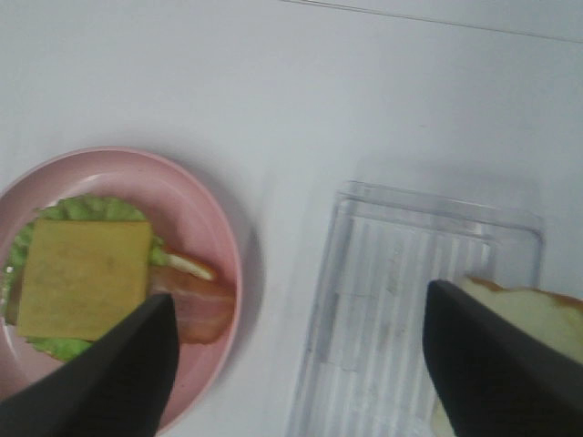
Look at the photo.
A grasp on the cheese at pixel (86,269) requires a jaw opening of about 86 millimeters.
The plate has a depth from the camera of 338 millimeters.
